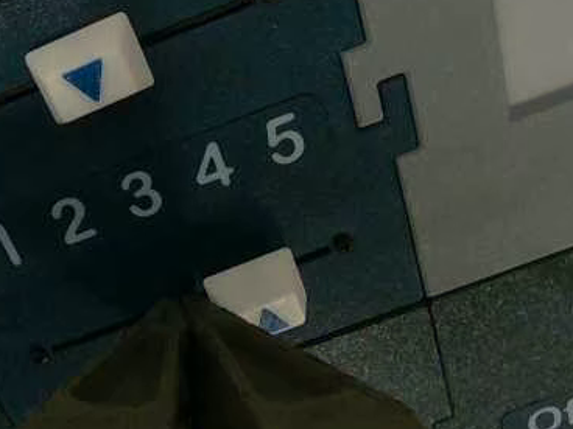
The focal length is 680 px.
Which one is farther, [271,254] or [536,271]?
[536,271]

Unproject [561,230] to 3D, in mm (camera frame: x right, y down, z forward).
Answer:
(57, 3, 161)

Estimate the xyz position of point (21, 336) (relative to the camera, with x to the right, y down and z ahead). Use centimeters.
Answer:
(-5.7, 2.7, 13.8)

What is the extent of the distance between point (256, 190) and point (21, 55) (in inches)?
2.06

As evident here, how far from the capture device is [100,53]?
0.337ft

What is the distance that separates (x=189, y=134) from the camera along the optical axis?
0.419 ft

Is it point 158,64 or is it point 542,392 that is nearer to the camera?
point 158,64

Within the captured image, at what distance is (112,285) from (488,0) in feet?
0.30

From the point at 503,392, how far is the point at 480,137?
0.226ft

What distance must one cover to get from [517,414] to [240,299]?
8.5 centimetres

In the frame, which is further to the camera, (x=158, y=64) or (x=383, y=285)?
(x=383, y=285)

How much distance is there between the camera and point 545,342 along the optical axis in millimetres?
174

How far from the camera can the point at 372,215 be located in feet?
0.48

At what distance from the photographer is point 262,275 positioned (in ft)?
0.46

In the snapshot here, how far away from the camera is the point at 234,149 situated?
13.2 centimetres

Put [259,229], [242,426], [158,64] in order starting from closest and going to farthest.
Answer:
[242,426] < [158,64] < [259,229]

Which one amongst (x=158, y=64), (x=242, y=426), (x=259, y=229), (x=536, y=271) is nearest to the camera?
(x=242, y=426)

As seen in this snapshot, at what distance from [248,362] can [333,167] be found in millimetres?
51

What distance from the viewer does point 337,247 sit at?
0.15 m

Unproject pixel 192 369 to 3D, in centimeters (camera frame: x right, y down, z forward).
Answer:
(-1.8, 2.9, 12.4)

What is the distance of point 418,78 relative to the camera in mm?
136

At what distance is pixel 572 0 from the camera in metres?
0.14

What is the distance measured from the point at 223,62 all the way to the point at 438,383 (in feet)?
0.31
